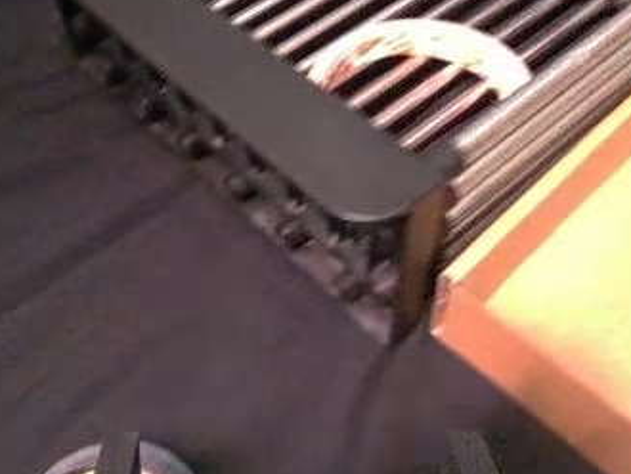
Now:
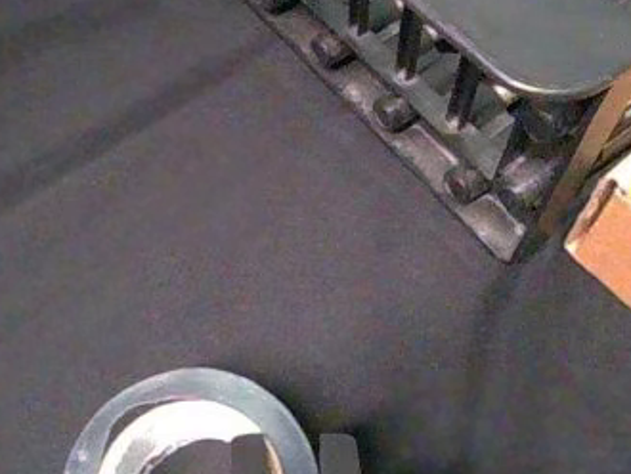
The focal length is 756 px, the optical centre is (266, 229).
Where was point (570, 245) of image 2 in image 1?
[433, 329]
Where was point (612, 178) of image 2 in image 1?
[447, 274]
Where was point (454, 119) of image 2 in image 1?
[333, 236]
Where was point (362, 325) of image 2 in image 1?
[271, 407]
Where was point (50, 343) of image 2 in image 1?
[17, 443]
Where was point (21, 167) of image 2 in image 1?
out of view
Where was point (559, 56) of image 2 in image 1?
[372, 194]
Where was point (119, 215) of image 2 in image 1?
[71, 332]
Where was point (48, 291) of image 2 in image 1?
[14, 400]
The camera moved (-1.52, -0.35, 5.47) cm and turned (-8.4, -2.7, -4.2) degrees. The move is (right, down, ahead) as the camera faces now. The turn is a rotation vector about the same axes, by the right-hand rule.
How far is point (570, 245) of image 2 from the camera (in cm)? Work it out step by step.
Match in image 1: (433, 329)
Lens distortion: small
Corrected for the turn = (433, 329) rotated by (8.4, 2.7, 4.2) degrees = (465, 231)
Parallax in x = 465 - 570 = -105 px
Pixels from centre = 465 - 266 = 199 px
Depth = (focal length · move right - pixels from centre · move ahead) / parallax = (756 · (-1.52) - 199 · 5.47) / (-105) = (-1149.12 - 1088.53) / (-105) = -2237.65 / (-105) = 21.3 cm
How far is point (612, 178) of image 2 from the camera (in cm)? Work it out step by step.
Match in image 1: (447, 274)
Lens distortion: small
Corrected for the turn = (447, 274) rotated by (8.4, 2.7, 4.2) degrees = (486, 178)
Parallax in x = 486 - 612 = -126 px
Pixels from centre = 486 - 266 = 220 px
Depth = (focal length · move right - pixels from centre · move ahead) / parallax = (756 · (-1.52) - 220 · 5.47) / (-126) = (-1149.12 - 1203.4) / (-126) = -2352.52 / (-126) = 18.7 cm
